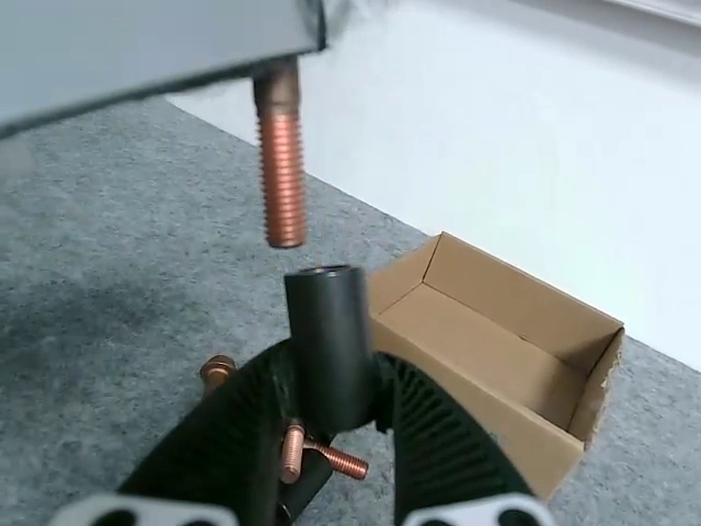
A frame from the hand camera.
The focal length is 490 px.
Of the two, the upright sleeve at <326, 340> and the spot at <475, 215>, which one is farther back? -> spot at <475, 215>
Does the gap between the lens and the spot at <552, 209> exceed 30 cm? -> yes
Length of the straight line joining the spot at <598, 92> and the upright sleeve at <326, 340>? Report lengths in cm. Digits only. -> 37.9
Quick one: depth of the spot at <89, 490>? Report lengths in cm. Digits only. -> 21.2
please estimate depth for the spot at <426, 169>
Report lengths in cm. Digits only. -> 49.8
Work out how far the spot at <262, 237> is from the camera's viewpoint. Report lengths in cm. Digits only. -> 42.8
